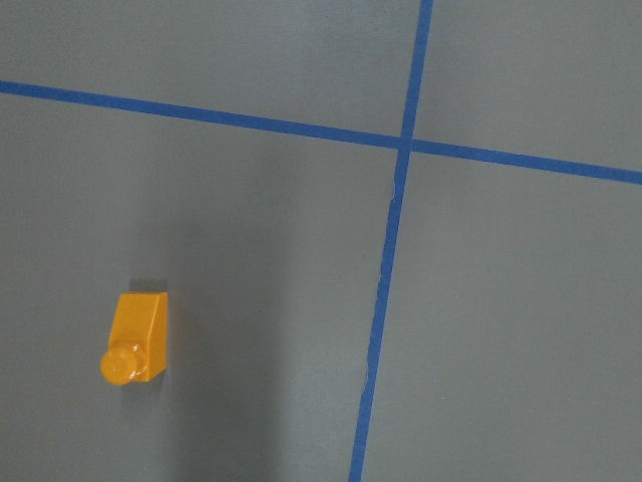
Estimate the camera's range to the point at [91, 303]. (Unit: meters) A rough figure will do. 0.38
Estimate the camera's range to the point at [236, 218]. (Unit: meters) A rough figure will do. 0.38
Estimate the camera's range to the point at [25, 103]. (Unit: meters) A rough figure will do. 0.38
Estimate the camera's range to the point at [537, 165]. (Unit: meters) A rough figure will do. 0.38
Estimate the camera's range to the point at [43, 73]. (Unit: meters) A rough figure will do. 0.38
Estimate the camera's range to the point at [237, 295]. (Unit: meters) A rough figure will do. 0.38
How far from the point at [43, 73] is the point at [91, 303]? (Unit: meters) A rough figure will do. 0.19
